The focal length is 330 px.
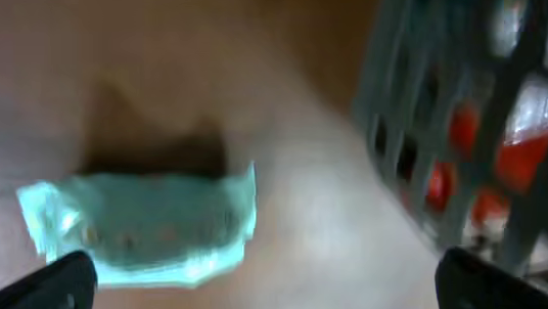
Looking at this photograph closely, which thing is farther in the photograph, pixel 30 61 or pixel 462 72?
pixel 30 61

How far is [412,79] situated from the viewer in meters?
0.153

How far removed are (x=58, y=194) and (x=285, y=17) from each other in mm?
138

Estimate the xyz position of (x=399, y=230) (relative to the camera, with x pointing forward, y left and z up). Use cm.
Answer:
(29.5, -11.2, -6.8)

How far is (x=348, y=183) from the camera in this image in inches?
9.77

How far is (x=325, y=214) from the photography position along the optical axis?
25.5cm

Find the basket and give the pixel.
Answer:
(490,120)

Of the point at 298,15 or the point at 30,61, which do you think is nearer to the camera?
the point at 30,61

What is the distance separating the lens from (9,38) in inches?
5.63

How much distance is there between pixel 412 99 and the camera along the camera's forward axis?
0.505 ft

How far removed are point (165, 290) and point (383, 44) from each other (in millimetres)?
218

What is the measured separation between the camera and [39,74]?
153mm

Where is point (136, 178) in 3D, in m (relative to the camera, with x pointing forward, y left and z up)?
(0.187, 0.077, -0.013)

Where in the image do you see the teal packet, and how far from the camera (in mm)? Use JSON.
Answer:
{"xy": [143, 223], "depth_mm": 170}

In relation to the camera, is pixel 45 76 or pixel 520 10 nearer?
pixel 520 10

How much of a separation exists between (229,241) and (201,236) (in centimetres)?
1.5

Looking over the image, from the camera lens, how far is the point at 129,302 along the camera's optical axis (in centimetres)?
23.5

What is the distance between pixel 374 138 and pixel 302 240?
0.368 ft

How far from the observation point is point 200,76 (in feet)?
0.580
